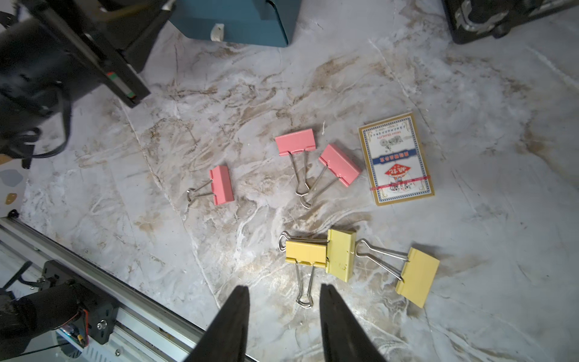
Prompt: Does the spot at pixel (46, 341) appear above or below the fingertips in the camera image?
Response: below

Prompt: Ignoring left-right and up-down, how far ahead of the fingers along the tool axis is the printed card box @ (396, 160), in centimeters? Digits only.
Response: 14.9

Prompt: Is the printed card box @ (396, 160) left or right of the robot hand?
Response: right

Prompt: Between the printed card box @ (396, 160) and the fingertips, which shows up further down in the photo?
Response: the fingertips

